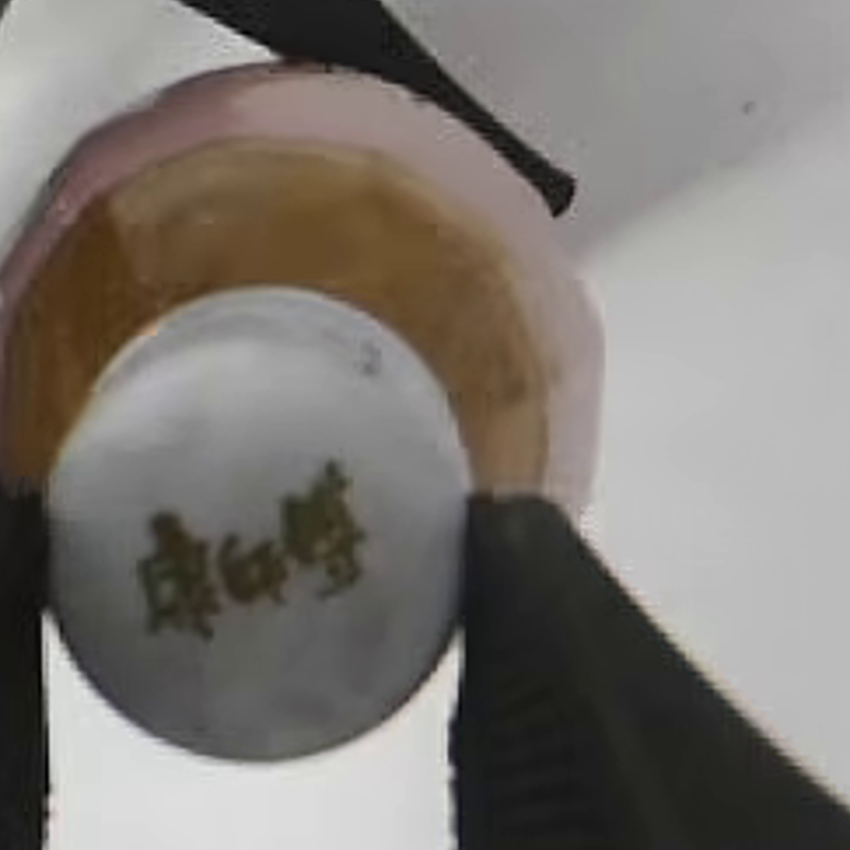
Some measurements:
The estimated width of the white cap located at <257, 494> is 27 mm.
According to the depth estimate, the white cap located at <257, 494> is 109 mm from the camera.
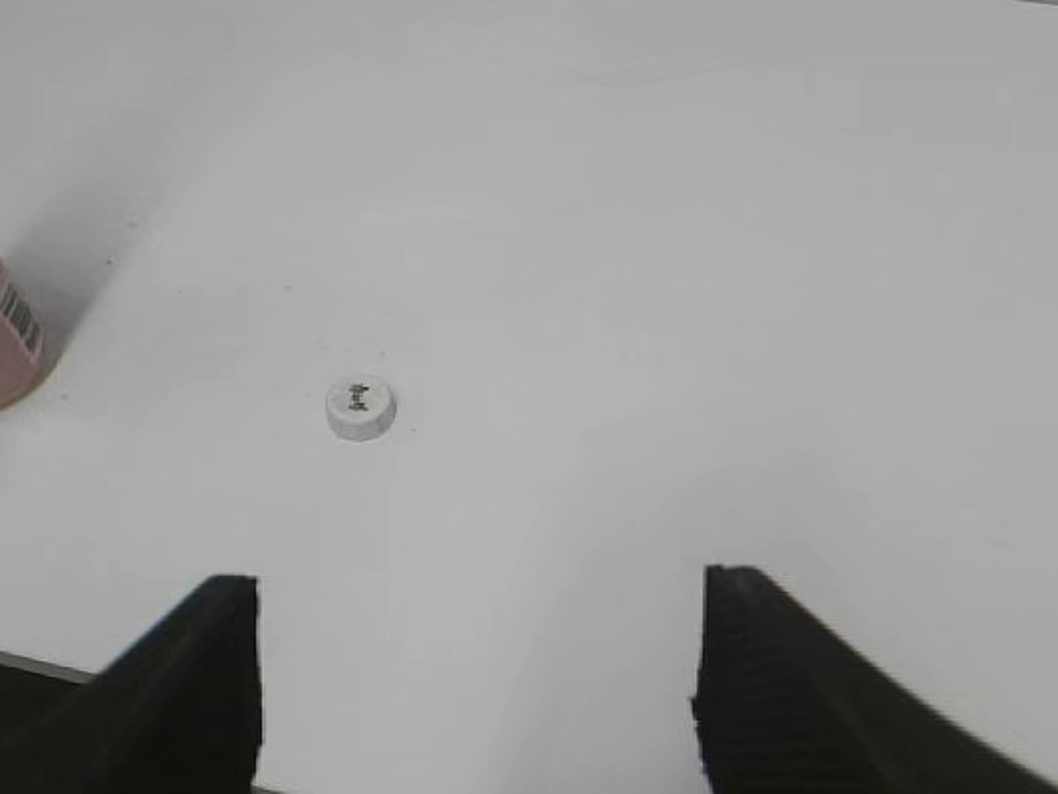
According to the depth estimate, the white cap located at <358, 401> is 422 mm from the camera.
